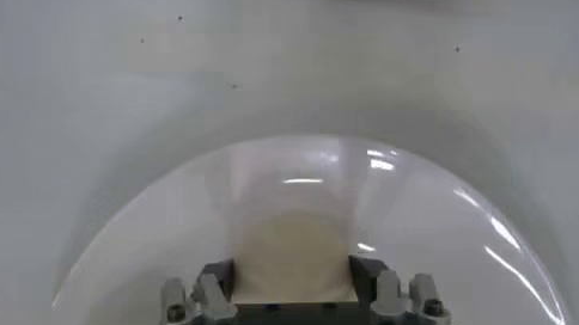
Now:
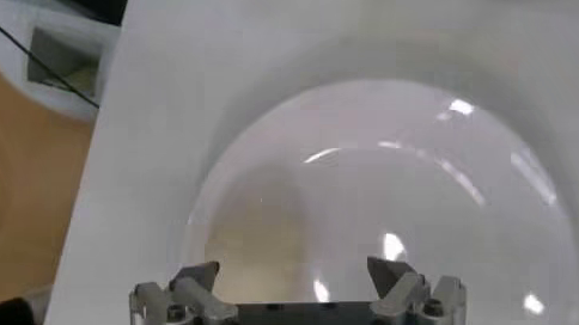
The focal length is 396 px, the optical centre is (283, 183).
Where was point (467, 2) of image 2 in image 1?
[373, 21]
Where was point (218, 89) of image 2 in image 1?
[67, 175]
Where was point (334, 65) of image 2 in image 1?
[218, 121]
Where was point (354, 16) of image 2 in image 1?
[235, 55]
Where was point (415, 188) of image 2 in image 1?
hidden
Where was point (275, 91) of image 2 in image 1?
[145, 167]
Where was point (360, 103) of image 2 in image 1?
[254, 170]
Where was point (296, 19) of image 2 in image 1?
[160, 70]
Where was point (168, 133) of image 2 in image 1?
[4, 246]
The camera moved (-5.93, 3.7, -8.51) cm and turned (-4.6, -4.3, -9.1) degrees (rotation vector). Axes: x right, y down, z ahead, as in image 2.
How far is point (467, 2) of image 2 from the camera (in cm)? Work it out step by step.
Same point in image 1: (373, 21)
Lens distortion: small
With the camera's turn undone = (373, 21) rotated by (4.6, 4.3, 9.1) degrees = (437, -2)
Shift in x = 437 - 467 = -30 px
Pixels from centre = 437 - 283 = 154 px
Depth = (focal length · move right - pixels from centre · move ahead) / shift = (396 · (-5.93) - 154 · (-8.51)) / (-30) = (-2348.28 - (-1310.54)) / (-30) = -1037.74 / (-30) = 34.6 cm
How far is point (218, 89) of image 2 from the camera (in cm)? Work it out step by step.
Same point in image 1: (67, 175)
Lens distortion: small
With the camera's turn undone = (67, 175) rotated by (4.6, 4.3, 9.1) degrees = (109, 113)
Shift in x = 109 - 218 = -109 px
Pixels from centre = 109 - 283 = -174 px
Depth = (focal length · move right - pixels from centre · move ahead) / shift = (396 · (-5.93) - (-174) · (-8.51)) / (-109) = (-2348.28 - 1480.74) / (-109) = -3829.02 / (-109) = 35.1 cm
